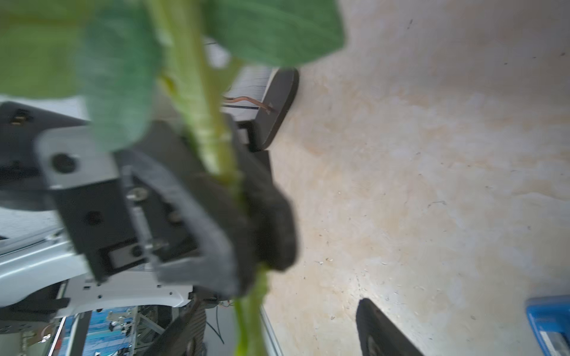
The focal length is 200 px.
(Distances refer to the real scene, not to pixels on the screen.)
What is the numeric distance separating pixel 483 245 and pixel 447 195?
0.051 m

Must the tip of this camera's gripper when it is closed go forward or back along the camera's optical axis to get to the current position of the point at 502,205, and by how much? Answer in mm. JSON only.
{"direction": "forward", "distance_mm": 85}

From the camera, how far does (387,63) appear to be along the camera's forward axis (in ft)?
0.963

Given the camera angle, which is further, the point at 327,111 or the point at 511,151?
the point at 327,111

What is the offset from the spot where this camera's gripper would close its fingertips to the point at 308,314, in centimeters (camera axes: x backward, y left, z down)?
(-24.9, -4.4, 15.9)

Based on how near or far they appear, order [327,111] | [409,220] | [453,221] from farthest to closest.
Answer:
[327,111] → [409,220] → [453,221]

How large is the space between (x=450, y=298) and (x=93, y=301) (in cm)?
43.5

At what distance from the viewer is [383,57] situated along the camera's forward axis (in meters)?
0.301

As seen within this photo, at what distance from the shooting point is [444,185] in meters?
0.217

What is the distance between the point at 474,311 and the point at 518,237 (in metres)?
0.073

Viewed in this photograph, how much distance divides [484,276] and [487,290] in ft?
0.036

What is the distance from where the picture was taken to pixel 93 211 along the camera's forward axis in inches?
3.33

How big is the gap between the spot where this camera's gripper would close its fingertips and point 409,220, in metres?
0.210

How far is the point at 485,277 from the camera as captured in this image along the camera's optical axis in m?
0.182

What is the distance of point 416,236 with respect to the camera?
0.760ft

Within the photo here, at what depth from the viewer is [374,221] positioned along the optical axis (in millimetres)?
275

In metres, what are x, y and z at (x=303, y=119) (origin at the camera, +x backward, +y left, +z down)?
(-0.437, -0.047, -0.131)

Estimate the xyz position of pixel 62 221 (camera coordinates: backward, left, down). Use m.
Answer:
(-0.079, 0.088, 0.014)

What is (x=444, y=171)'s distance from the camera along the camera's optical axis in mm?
220

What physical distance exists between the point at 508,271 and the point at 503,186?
6.9 centimetres

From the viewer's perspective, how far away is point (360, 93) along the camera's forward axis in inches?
12.84

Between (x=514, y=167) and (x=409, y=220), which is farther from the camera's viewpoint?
(x=409, y=220)

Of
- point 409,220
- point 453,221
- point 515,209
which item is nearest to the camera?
point 515,209

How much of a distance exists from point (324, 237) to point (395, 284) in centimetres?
12.3

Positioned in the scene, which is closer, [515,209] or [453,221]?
[515,209]

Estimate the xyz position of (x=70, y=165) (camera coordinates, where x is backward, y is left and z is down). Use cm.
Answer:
(-7.5, 8.0, -0.6)

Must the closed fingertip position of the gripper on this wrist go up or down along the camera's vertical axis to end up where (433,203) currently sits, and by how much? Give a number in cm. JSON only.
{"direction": "up", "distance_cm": 3.1}
